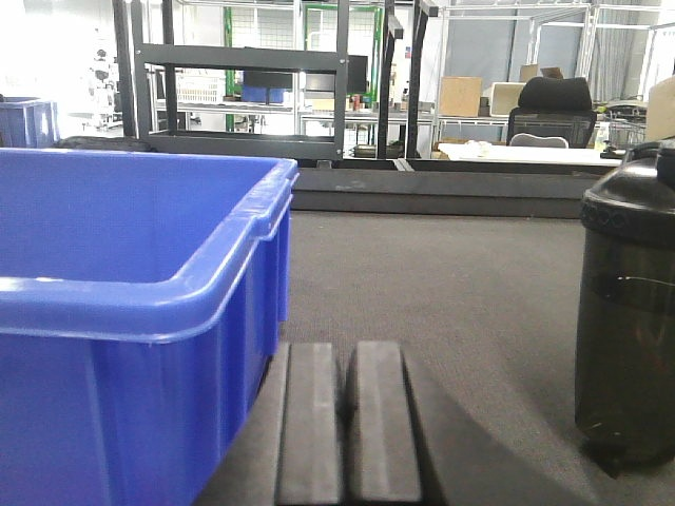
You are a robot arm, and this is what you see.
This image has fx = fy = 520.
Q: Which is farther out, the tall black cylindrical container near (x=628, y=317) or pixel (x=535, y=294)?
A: pixel (x=535, y=294)
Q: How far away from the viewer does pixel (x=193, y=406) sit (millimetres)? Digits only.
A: 223
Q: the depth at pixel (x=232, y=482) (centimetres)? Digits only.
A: 7.3
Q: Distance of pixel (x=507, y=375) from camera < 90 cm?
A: Yes
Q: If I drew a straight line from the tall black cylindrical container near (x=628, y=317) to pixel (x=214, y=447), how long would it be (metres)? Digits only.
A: 0.247
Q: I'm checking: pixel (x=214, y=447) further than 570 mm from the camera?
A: No
